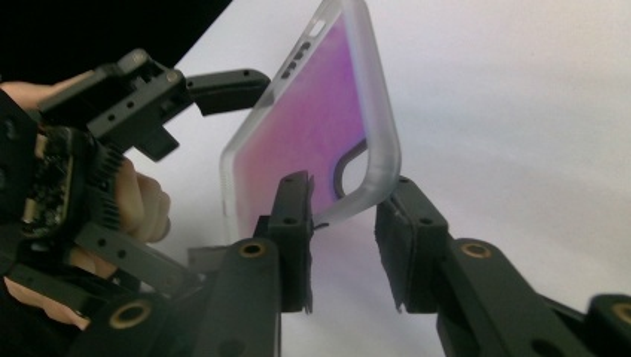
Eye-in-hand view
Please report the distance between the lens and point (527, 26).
8.9 inches.
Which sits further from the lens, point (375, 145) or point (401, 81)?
Point (401, 81).
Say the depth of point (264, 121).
6.6 inches.
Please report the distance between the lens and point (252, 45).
15.7 inches.
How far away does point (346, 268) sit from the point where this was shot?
8.2 inches.
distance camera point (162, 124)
6.4 inches.
